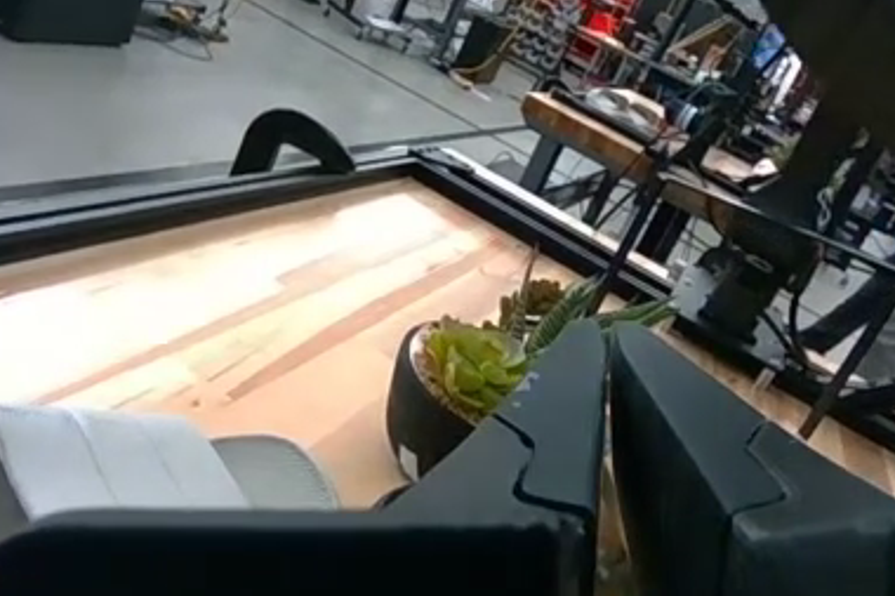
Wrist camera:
Q1. If the shelved grey slide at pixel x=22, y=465 were slid sideways to the nearer side edge of the photo, which edge would it reach, right or left?
A1. Left

Q2. When laying out callouts, which side of the shelved grey slide, right or left, is nearer the gripper?
A2. Right

